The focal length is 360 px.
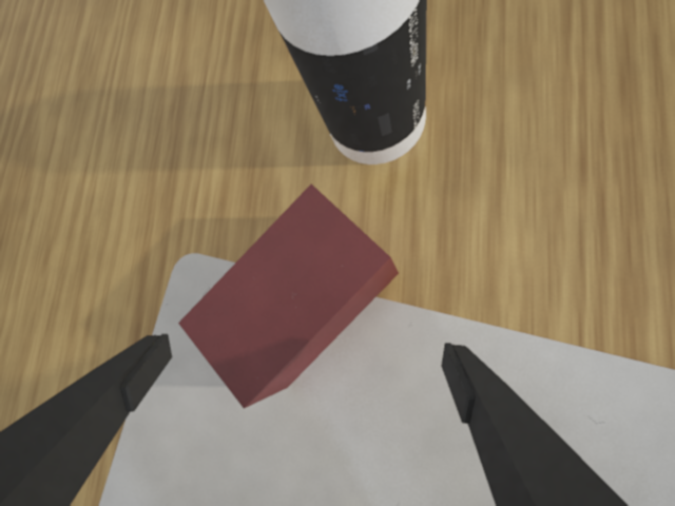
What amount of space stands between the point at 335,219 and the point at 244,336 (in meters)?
0.061

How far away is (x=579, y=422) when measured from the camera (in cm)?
15.6

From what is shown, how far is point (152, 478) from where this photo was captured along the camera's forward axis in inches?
7.70

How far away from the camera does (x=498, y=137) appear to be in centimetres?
18.7

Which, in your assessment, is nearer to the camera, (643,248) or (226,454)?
(643,248)

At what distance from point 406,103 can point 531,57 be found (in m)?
0.089

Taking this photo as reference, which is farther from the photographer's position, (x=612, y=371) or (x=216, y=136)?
(x=216, y=136)

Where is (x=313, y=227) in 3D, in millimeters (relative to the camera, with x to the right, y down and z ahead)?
(-10, -11, 149)

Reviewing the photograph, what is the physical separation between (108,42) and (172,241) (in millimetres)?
168

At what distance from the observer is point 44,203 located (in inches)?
9.85

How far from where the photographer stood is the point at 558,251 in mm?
171

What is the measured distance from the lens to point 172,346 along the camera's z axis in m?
0.208

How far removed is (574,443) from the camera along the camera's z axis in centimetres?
15.5

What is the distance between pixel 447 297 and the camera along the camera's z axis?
17.9cm

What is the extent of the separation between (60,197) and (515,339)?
0.294 metres

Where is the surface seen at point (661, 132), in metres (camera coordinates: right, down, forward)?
(0.152, -0.057, 0.170)

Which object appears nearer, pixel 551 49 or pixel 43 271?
pixel 551 49
